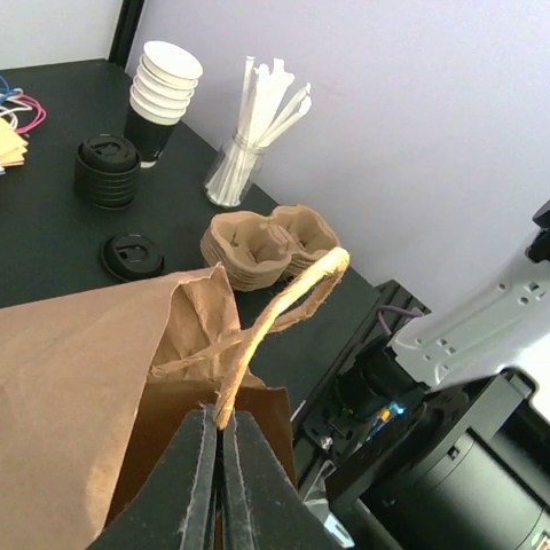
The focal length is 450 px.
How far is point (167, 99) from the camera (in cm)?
63.5
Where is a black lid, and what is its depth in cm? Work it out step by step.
Pixel: (130, 257)
Endpoints: (102, 260), (160, 254)
Size in pixels = √((160 − 102)² + (260 − 254)²) = 58 px
Physical size ≈ 7.7 cm
Distance = focal length × physical size / size in pixels = 450 × 7.7 / 58 = 59.7 cm
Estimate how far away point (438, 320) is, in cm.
43.1
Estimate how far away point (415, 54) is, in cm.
65.8
